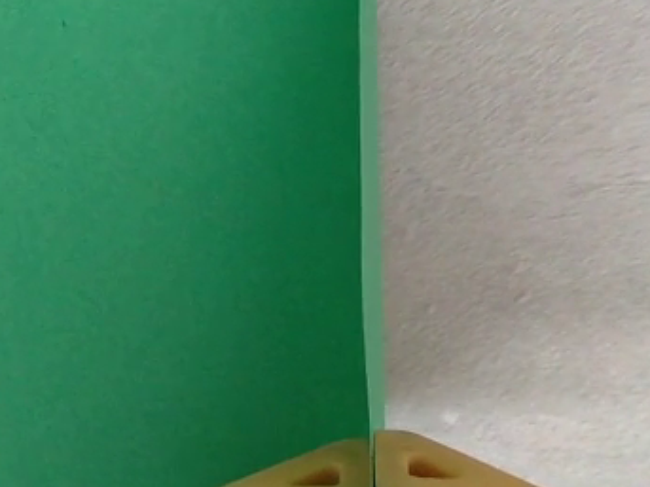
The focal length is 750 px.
Input: Estimate the distance between the camera and the point at (573, 451). [millimetres]
Output: 120
Input: What depth does the camera see the point at (412, 152) at (millimetres)?
Output: 108
Input: I want to know how far the point at (156, 457) is from the point at (18, 343). [millimetres]
Output: 26
Input: How far away from the viewer does the point at (533, 478) sit (millimetres)?
Output: 121
Input: Can you tell if the point at (127, 400) is more than 200 millimetres away from the camera?
Output: no
Input: Find the distance between the point at (18, 343) and the camera. [millimetres]
Output: 110
